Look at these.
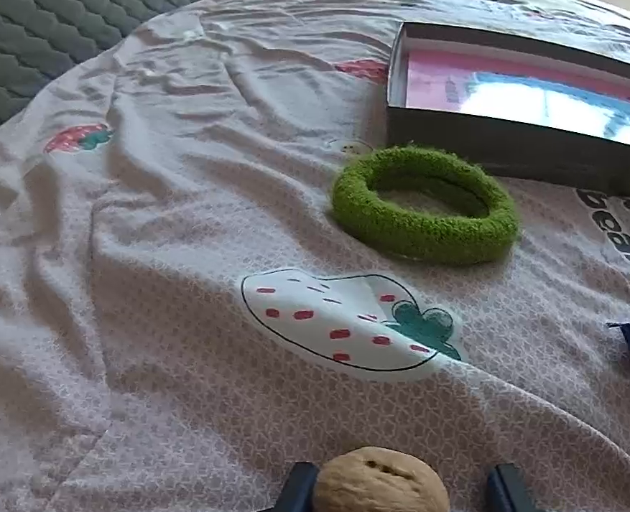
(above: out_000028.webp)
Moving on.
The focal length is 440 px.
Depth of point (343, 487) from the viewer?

about 9.1 centimeters

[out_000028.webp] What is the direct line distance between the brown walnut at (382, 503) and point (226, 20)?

about 61.9 centimeters

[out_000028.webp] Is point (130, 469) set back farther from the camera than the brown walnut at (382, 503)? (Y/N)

Y

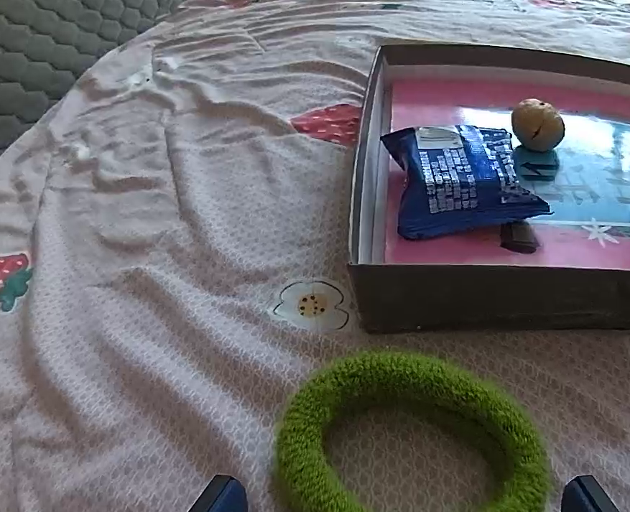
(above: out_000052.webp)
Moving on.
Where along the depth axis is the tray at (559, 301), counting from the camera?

about 14.1 centimeters

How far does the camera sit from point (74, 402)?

about 15.7 centimeters

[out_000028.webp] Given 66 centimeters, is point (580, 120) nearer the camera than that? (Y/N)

Y

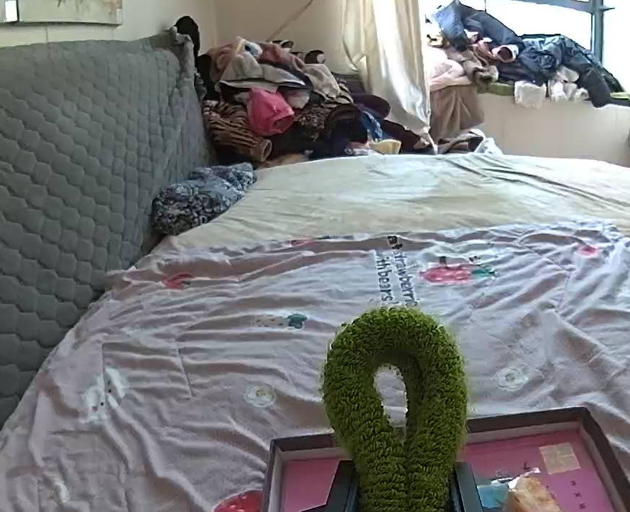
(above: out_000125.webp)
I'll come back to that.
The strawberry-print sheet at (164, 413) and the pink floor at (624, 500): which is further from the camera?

the strawberry-print sheet

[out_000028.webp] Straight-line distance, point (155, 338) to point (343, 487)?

about 8.7 centimeters

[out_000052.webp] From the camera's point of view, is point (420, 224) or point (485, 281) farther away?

point (420, 224)

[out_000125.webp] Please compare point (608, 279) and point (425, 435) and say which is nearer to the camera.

point (425, 435)

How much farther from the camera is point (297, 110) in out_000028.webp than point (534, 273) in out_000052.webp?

16.2 centimeters

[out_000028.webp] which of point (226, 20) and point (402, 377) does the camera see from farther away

point (226, 20)

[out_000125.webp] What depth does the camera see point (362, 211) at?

about 99.3 centimeters

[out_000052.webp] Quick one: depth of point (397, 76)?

about 31.0 centimeters

